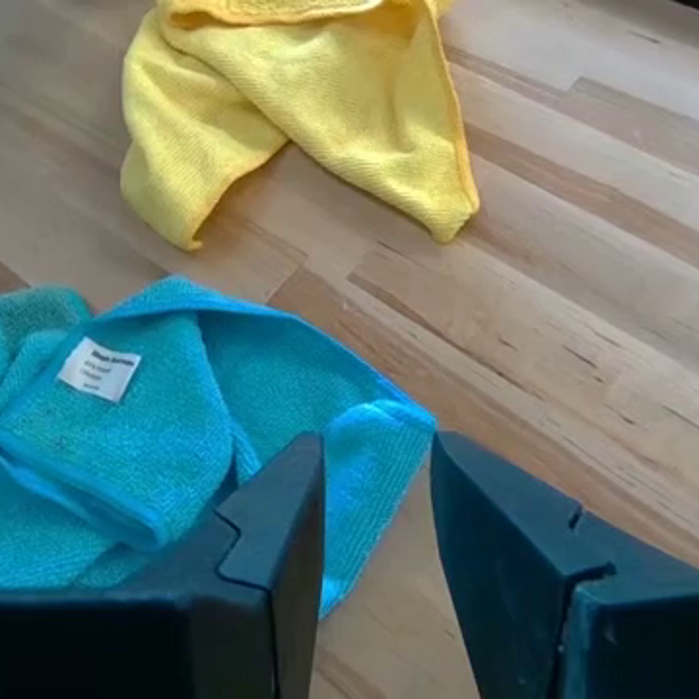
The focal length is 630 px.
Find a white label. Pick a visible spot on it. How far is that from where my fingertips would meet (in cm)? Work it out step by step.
Where the fingertips would meet: at (389, 457), depth: about 10.9 cm
White label: at (98, 369), depth: about 25.2 cm
Ahead = object depth - fingertip depth = 25.2 - 10.9 = 14.3 cm
Right of the fingertips: about -10.3 cm
Down from the fingertips: about -1.1 cm
Total distance = sqrt(ahead^2 + right^2 + down^2) = sqrt(14.3^2 + (-10.3)^2 + (-1.1)^2) = 17.7 cm
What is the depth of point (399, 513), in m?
0.239
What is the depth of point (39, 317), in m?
0.272
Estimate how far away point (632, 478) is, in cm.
23.5
